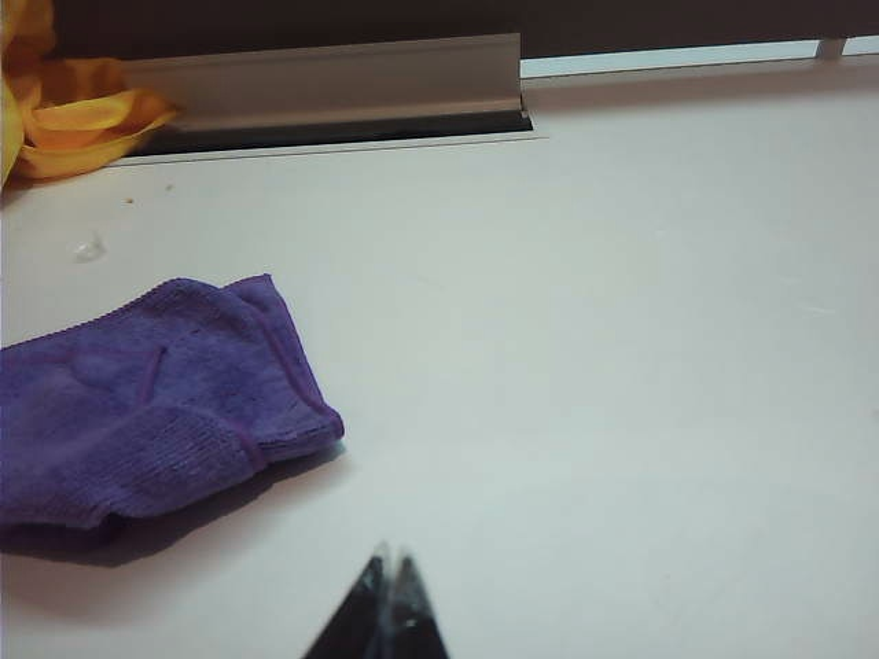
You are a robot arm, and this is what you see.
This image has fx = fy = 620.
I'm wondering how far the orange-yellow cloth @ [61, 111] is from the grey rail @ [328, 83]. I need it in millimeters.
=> 222
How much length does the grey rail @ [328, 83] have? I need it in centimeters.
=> 32.4
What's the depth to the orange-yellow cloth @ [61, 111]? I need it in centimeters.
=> 50.9
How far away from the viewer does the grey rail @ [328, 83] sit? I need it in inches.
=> 22.8
